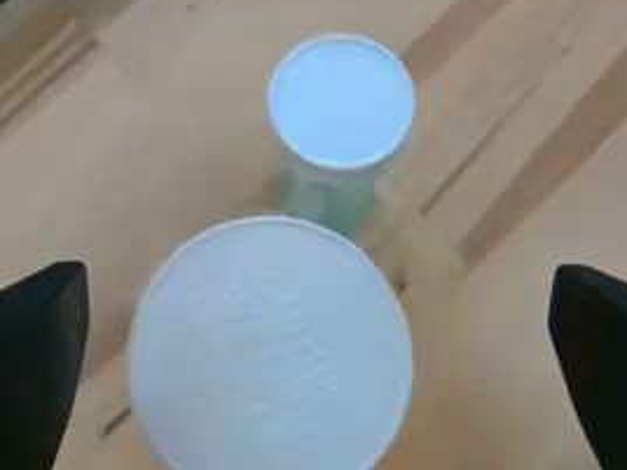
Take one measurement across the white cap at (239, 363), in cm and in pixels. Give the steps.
Real size ≈ 4.3 cm
Endpoints: (129, 363), (410, 363)
Size in pixels = 410 − 129 = 281 px
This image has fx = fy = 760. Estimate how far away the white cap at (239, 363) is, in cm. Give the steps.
Distance = focal length × real size ÷ size in pixels = 760 × 4.3 ÷ 281 = 11.6 cm
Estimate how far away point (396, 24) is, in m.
0.212
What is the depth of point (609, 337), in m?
0.091
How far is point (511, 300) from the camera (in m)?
0.188
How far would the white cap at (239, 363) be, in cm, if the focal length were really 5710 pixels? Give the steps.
Distance = focal length × real size ÷ size in pixels = 5710 × 4.3 ÷ 281 = 87.4 cm
